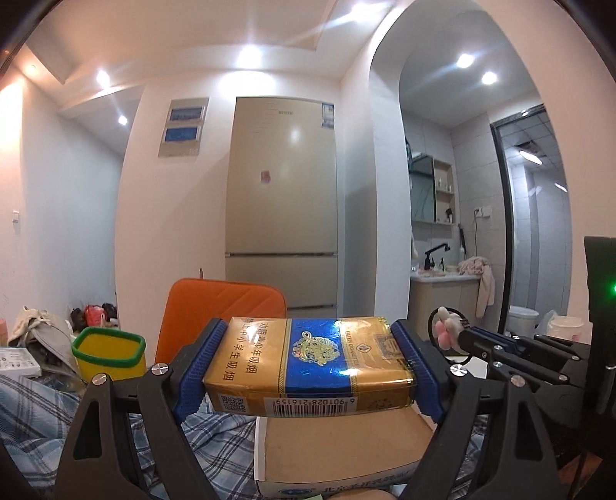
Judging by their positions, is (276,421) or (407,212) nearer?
(276,421)

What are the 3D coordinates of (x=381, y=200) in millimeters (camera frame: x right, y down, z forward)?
(415, -314, 1247)

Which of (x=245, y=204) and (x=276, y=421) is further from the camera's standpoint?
(x=245, y=204)

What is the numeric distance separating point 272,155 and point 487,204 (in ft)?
5.979

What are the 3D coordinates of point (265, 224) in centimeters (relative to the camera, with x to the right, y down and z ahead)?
(-18.5, -14.1, 103.4)

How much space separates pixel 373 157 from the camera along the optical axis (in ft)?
4.114

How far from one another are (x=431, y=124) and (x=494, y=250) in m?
1.350

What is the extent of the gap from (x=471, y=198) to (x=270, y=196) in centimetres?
185.7

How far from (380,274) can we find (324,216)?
461mm

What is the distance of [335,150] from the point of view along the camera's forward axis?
1.102 meters

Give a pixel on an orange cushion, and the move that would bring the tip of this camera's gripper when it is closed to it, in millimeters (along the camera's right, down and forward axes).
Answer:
(223, 312), offset (-193, 94, 387)

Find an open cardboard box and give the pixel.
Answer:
(339,450)

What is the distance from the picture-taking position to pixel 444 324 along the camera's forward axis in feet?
0.567

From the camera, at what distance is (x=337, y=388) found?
78 mm

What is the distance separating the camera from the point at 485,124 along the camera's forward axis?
56.70 inches

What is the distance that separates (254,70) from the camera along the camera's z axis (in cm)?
145.5

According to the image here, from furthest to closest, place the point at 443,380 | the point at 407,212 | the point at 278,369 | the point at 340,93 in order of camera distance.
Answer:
the point at 340,93
the point at 407,212
the point at 278,369
the point at 443,380

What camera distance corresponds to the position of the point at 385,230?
1.255 meters

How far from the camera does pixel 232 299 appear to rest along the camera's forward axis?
20.62 inches
